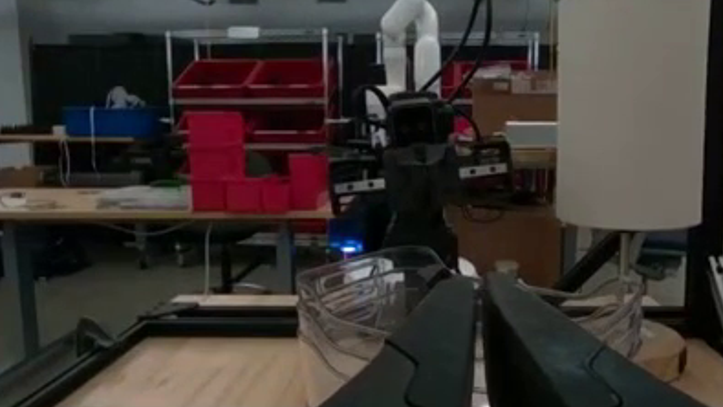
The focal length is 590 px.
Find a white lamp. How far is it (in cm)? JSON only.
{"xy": [634, 28], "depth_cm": 57.8}
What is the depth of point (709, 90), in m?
0.650
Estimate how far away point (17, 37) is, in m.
4.874
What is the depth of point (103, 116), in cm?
419.9
